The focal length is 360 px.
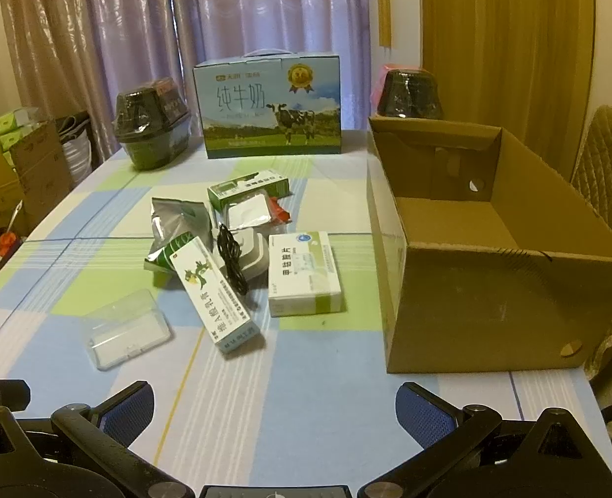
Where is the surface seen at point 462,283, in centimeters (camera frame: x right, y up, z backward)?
(10.8, -2.1, -23.9)

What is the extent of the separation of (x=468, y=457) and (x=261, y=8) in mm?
1689

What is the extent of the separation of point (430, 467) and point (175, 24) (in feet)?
5.74

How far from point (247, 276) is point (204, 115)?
438 mm

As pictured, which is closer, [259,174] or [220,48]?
[259,174]

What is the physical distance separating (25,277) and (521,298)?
0.62 m

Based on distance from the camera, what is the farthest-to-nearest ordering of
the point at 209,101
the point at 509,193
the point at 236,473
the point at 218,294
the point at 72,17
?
the point at 72,17 > the point at 209,101 > the point at 509,193 > the point at 218,294 > the point at 236,473

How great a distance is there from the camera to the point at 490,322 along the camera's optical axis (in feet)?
0.84

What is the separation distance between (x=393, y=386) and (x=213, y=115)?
1.966 ft

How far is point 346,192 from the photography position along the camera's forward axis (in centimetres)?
58.6

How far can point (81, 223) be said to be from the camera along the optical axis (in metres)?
0.56

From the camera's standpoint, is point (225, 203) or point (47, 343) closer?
point (47, 343)

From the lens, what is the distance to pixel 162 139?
686 millimetres

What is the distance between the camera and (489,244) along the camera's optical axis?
46.0cm

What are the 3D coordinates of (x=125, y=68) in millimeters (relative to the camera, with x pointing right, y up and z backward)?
(-818, 880, -1451)

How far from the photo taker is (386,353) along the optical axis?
30.8cm

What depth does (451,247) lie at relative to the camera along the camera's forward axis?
22.7cm

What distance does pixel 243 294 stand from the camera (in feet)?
1.21

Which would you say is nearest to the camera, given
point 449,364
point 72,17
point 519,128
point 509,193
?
point 449,364

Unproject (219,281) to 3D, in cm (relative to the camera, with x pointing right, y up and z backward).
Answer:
(-8.1, -3.0, -34.2)

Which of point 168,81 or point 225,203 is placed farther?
point 168,81

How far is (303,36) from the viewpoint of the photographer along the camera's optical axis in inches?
55.53

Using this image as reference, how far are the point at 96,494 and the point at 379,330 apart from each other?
0.32 metres
